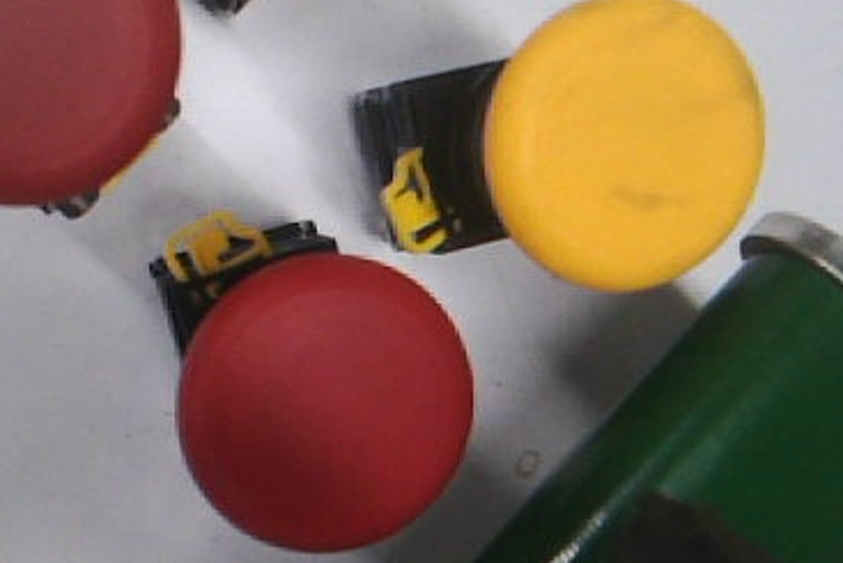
<question>To pick up the yellow button at column 623, row 127, how wide is it across? Give it in centimetres. Number only.</question>
<answer>4</answer>
<question>Let me know the depth of the yellow button at column 623, row 127. Give it in centimetres. Number only.</question>
<answer>15</answer>
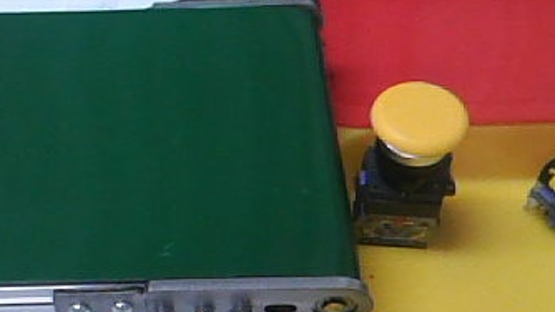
<question>Let me know the depth of the yellow button at column 419, row 118. Give it in centimetres. Number only.</question>
<answer>32</answer>
